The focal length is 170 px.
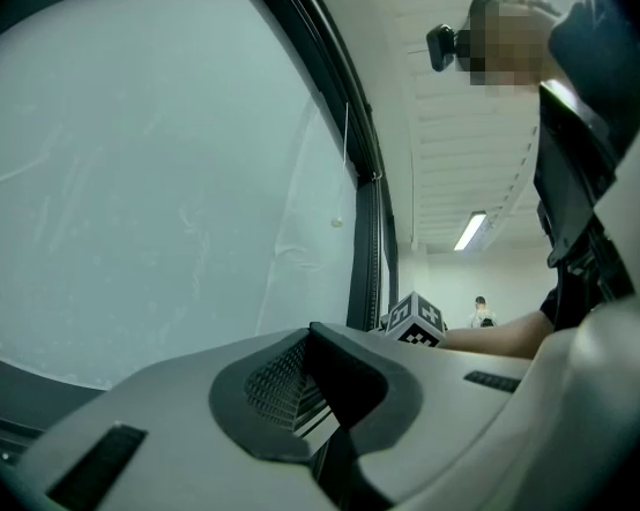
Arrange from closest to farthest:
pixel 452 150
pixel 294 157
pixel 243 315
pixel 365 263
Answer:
pixel 243 315 → pixel 294 157 → pixel 365 263 → pixel 452 150

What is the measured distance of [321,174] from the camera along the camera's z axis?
1.343ft

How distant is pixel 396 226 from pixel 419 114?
164.0 cm

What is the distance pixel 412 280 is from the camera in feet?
9.43

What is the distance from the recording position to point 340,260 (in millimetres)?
501

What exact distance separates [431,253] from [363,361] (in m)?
3.68

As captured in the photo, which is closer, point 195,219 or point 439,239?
point 195,219

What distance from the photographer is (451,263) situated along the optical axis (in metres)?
2.89

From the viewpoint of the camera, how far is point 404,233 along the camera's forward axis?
2.78m

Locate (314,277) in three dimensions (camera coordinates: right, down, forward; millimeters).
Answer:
(-10, 45, 356)

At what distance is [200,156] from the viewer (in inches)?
5.41

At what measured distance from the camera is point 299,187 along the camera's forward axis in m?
0.31

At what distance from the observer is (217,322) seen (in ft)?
0.52

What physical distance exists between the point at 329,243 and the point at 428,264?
10.676ft

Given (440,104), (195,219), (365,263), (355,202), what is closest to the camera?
(195,219)

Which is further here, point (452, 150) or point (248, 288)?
point (452, 150)

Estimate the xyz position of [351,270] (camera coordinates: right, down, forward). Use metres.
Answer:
(0.112, 0.053, 0.611)

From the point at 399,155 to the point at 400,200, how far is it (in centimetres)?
68.8

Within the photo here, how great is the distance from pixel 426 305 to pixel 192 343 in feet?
1.01

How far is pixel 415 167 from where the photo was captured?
1647 millimetres

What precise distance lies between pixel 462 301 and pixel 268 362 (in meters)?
3.67

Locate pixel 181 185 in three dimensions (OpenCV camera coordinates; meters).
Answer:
(-0.125, -0.063, 0.124)

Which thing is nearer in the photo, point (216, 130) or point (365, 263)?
point (216, 130)
